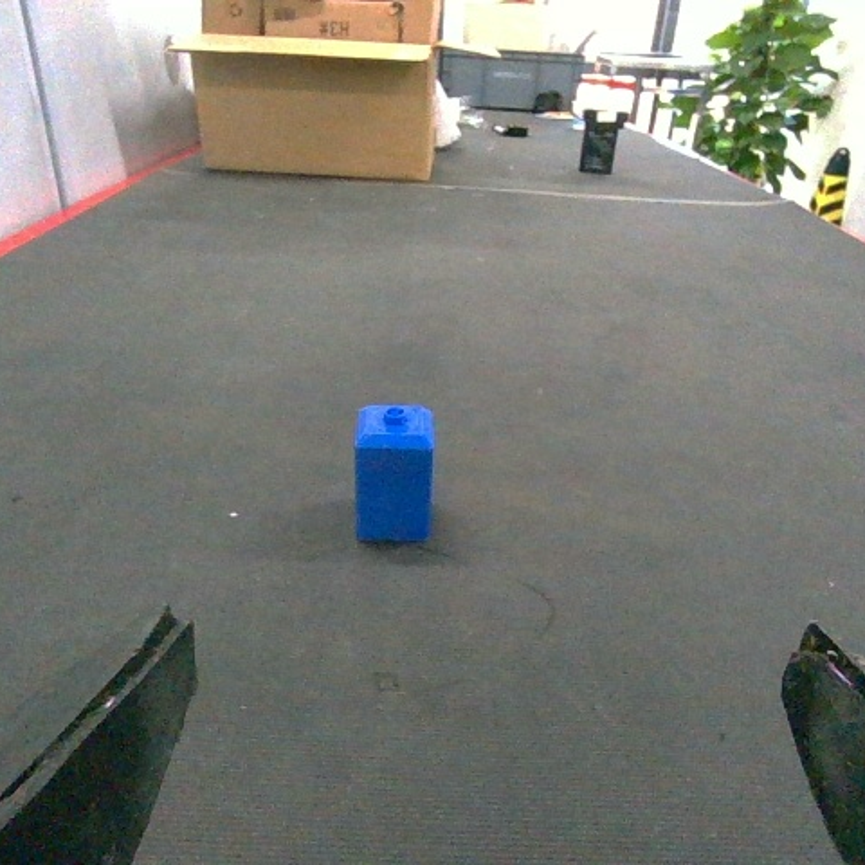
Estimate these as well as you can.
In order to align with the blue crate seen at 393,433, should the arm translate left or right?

Left.

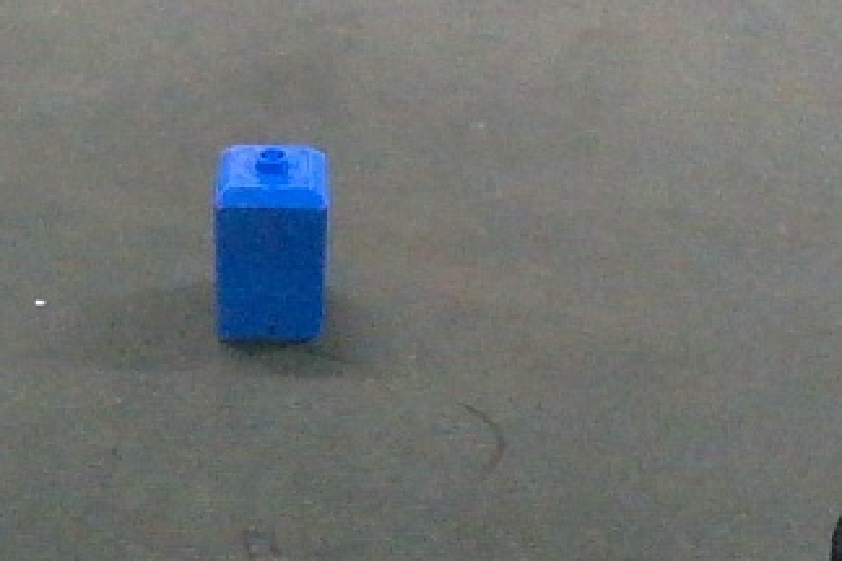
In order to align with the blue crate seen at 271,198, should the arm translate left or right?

Left.

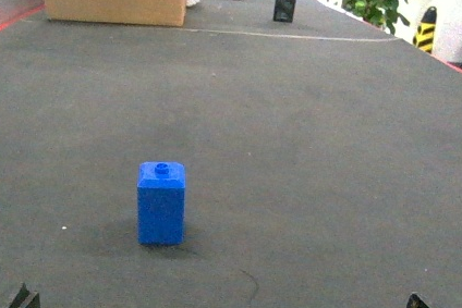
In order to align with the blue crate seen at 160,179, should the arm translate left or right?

Left.

